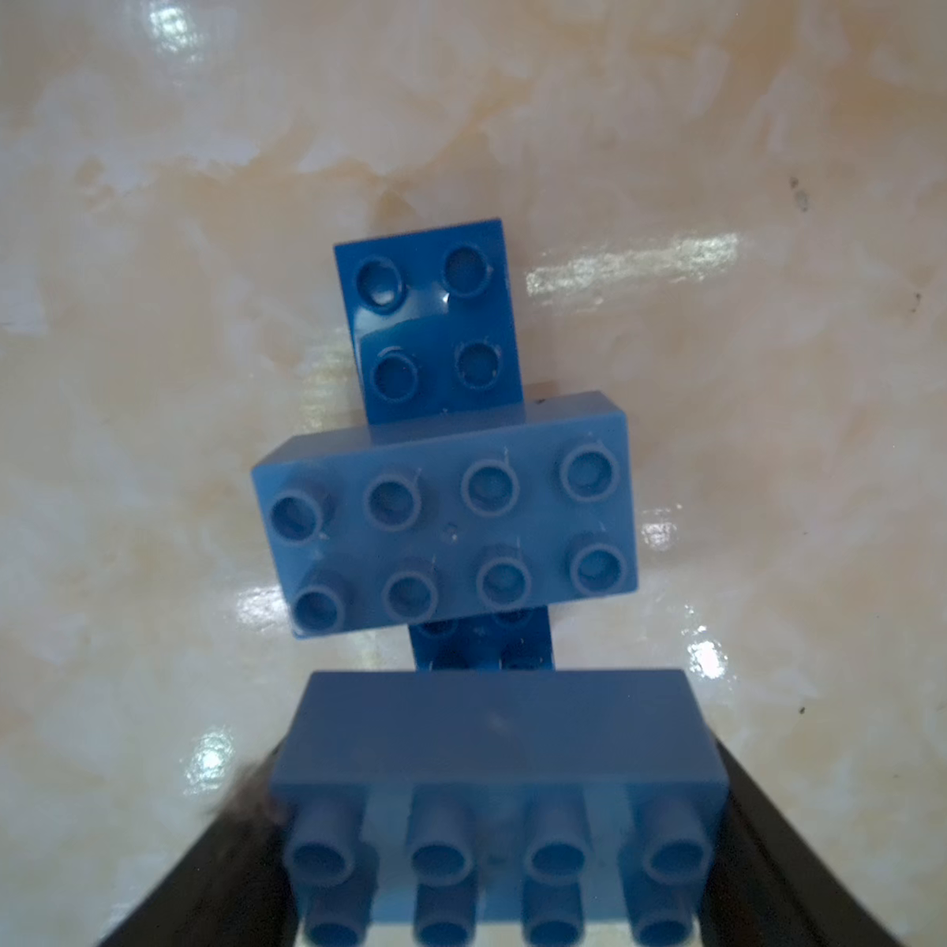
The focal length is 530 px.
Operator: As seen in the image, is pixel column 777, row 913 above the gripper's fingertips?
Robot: No.
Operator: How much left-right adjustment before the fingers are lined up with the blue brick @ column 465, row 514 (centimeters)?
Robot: Measured sideways from the fingers, the position of the blue brick @ column 465, row 514 is 0.5 cm to the left.
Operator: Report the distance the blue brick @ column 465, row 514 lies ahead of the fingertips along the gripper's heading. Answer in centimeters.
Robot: To be level with the blue brick @ column 465, row 514, the gripper must still advance 1.4 cm.
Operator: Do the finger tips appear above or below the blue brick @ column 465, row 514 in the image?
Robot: The finger tips appear below the blue brick @ column 465, row 514 in the image.
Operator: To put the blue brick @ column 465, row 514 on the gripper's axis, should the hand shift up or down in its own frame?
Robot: For pointing at the blue brick @ column 465, row 514, the required vertical shift in the gripper frame is up.
